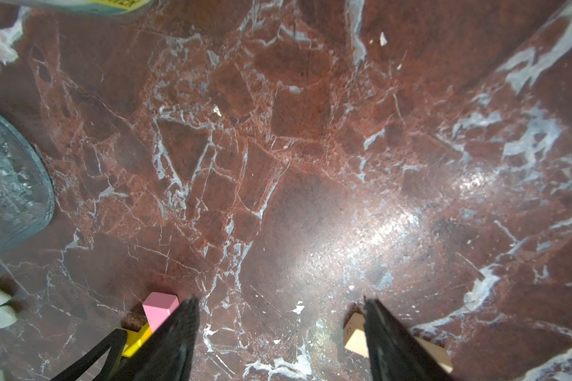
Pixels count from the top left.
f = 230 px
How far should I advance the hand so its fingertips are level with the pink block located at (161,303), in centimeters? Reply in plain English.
For the fingertips to be even with the pink block located at (161,303), the arm must advance 8.9 cm.
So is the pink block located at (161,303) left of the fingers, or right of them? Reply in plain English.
Relative to the end effector, the pink block located at (161,303) falls on the left.
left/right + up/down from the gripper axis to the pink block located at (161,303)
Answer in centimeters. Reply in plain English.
The alignment correction needed for the pink block located at (161,303) in the gripper's own frame is 11.9 cm to the left and 12.0 cm down.
